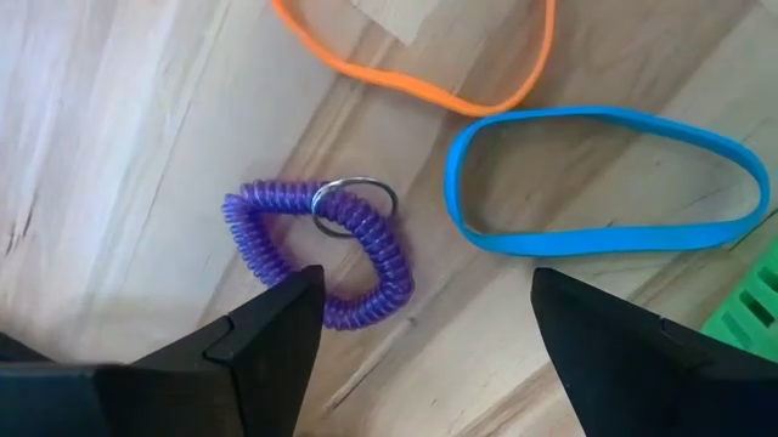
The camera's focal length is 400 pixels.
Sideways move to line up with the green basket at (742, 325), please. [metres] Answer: Right by 0.083 metres
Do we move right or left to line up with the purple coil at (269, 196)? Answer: Left
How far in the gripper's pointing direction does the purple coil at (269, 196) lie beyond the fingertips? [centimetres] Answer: 1.5 centimetres
